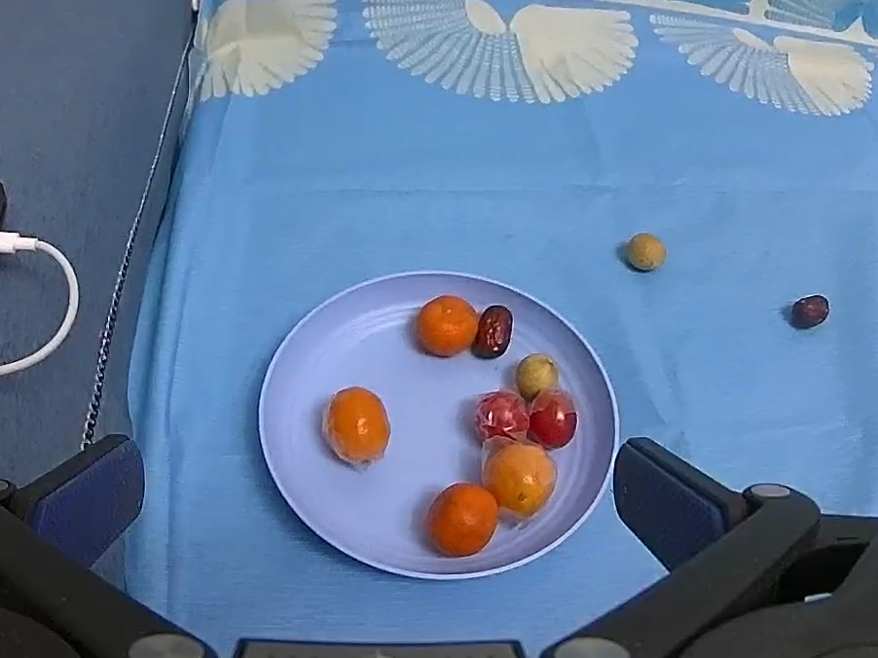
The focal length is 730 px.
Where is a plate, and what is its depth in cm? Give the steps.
Location: (299, 397)
Edge pixels: (258, 426), (618, 426)
Apparent span = 618 − 258 = 360 px
True span ≈ 20.1 cm
Distance from the camera = focal length × true span ÷ apparent span = 730 × 20.1 ÷ 360 = 40.8 cm
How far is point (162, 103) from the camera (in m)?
0.534
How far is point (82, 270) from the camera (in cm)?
37.3
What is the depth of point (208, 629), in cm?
32.1
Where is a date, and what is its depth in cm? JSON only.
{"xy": [810, 311], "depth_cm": 45.0}
